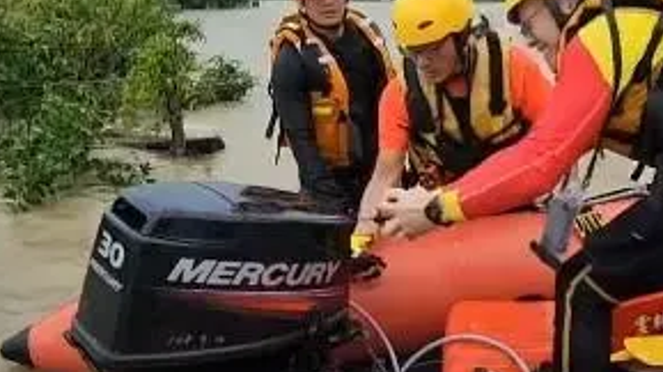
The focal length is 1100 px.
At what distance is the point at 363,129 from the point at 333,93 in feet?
0.73

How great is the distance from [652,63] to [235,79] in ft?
31.4

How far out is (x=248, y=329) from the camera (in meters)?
2.11

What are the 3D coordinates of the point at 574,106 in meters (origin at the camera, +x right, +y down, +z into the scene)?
(0.46, -0.15, 2.03)

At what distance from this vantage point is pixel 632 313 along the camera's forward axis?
110 inches

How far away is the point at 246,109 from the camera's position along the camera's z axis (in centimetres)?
1099

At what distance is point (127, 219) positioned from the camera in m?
2.11

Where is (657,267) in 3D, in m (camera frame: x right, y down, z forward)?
(0.66, 0.16, 2.15)

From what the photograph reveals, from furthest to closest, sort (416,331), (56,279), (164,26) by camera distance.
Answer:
(164,26) > (56,279) > (416,331)

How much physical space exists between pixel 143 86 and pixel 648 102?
576 centimetres

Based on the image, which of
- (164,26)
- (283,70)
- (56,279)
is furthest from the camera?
(164,26)

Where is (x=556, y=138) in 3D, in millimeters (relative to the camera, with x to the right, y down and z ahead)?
(425, -90, 2046)

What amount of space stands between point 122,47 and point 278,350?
24.8 ft

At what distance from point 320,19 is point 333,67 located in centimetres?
18

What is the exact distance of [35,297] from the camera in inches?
172

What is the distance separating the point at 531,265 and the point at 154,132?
19.0 feet

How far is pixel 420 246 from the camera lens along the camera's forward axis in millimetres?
3046

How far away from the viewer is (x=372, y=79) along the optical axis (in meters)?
3.72

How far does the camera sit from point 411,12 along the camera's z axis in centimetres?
274

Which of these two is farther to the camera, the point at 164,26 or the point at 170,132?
the point at 164,26

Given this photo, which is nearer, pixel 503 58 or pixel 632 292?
pixel 632 292

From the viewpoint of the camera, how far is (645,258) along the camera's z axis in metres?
2.14

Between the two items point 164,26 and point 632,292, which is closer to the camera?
point 632,292
